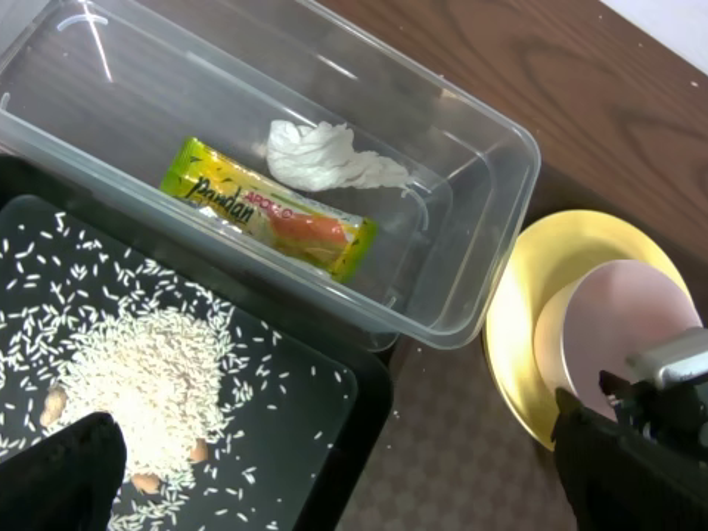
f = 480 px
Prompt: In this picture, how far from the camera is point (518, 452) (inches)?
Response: About 13.4 inches.

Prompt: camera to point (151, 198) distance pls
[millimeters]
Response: About 207 millimeters.

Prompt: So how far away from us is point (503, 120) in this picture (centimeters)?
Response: About 26.5 centimeters.

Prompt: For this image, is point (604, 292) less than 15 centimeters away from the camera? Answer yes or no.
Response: No.

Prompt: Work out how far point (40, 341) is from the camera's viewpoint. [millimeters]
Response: About 270 millimeters.

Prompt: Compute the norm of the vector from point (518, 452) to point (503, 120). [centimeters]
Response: About 22.6 centimeters.

